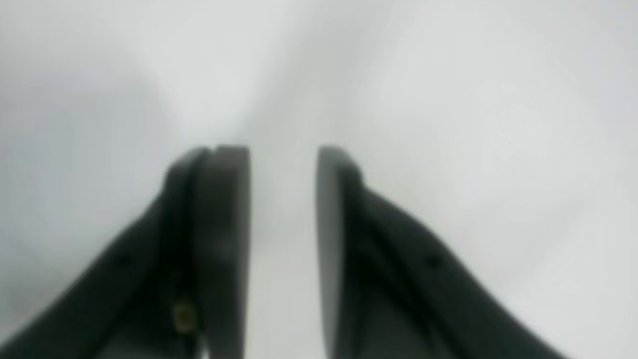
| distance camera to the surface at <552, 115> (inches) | 9.9 |
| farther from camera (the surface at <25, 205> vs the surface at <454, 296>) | surface at <25, 205> |
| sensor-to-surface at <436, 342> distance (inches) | 2.7 |
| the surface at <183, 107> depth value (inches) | 8.1 |
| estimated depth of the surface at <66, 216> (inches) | 7.1 |
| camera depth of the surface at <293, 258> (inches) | 7.9 |
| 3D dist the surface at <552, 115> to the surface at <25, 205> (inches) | 8.9 |
